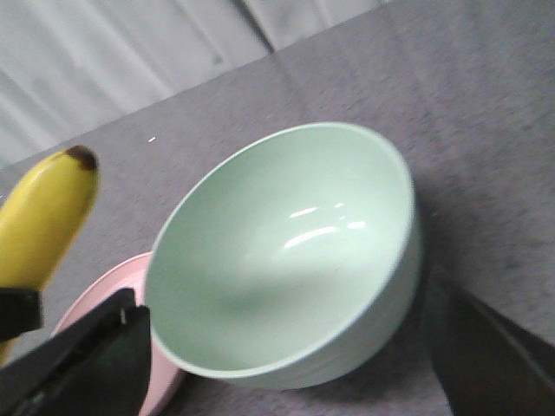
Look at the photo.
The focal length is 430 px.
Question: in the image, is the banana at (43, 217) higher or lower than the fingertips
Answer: Higher.

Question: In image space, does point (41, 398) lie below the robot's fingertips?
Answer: Yes.

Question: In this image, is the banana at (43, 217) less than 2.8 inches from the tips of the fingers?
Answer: no

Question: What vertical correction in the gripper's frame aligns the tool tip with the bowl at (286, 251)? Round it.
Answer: Down 4 inches.

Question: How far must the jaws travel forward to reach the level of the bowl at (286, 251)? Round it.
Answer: Roughly 9 inches.

